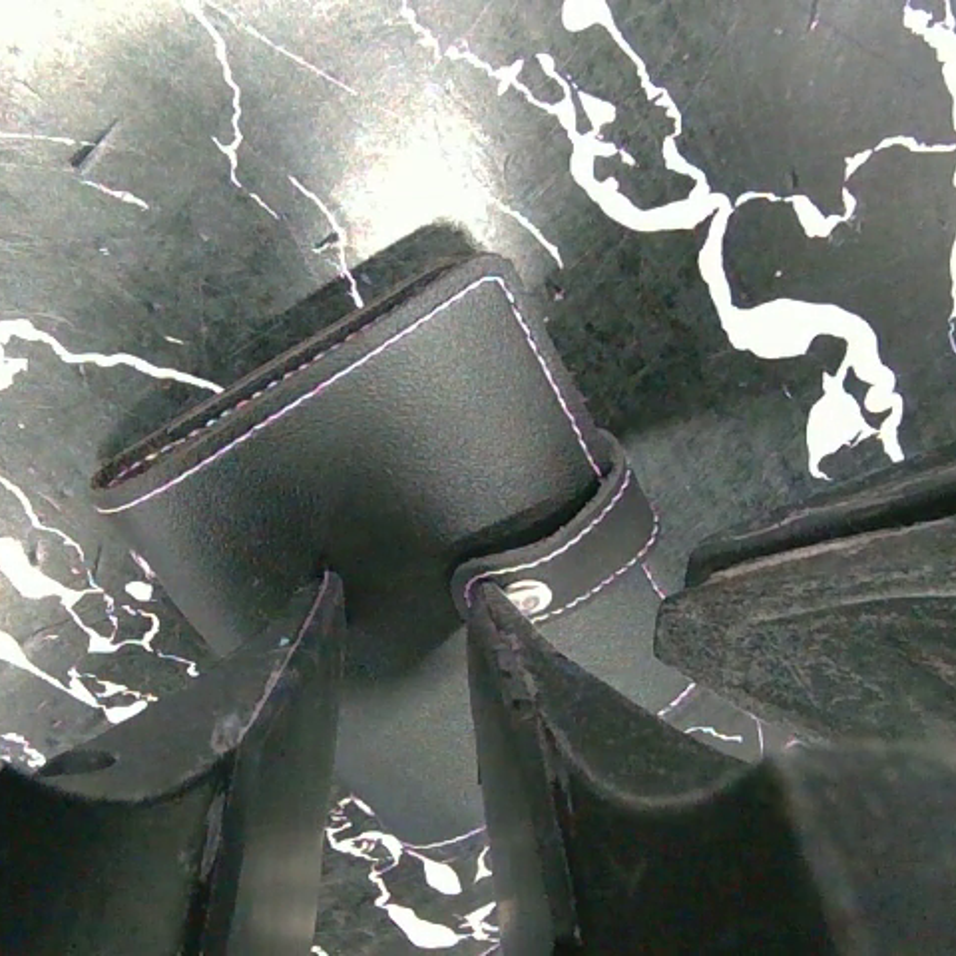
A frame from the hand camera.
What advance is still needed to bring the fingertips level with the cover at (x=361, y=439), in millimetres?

12 mm

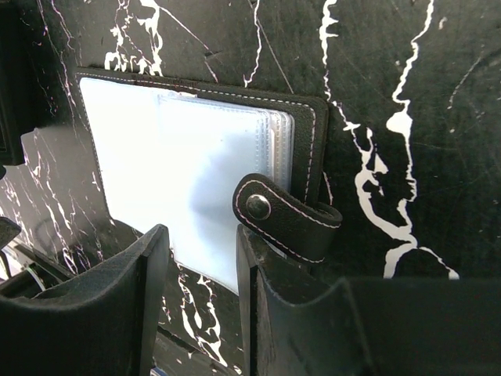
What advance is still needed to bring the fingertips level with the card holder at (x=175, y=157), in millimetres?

36 mm

